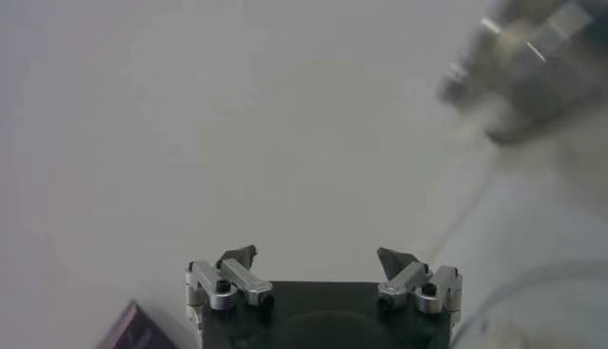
Query: Could you tell me how far apart the surface at (320, 84) and the surface at (8, 223) really are (inches)? Round it. Number only.
Result: 33
Query: From where the camera sits, does the surface at (8, 223) lie nearer than the surface at (319, 166)?
Result: no
Query: Range to the surface at (218, 110) (inches)? Round it. Number only.
Result: 27
Query: Looking at this photo, is the surface at (247, 106) or the surface at (33, 297) farther from where the picture was taken?
Result: surface at (33, 297)
Query: Is the surface at (435, 222) out past 31 in from the camera?
Result: no
Query: Camera distance of the surface at (320, 84) (inches)? Round it. Number only.
Result: 25
Query: How far is the surface at (247, 106) to the surface at (435, 222) (inches)? Round it. Number only.
Result: 18
Query: Any idea how far the surface at (218, 110) is from the surface at (319, 166) (inches)? Round it. Number only.
Result: 10
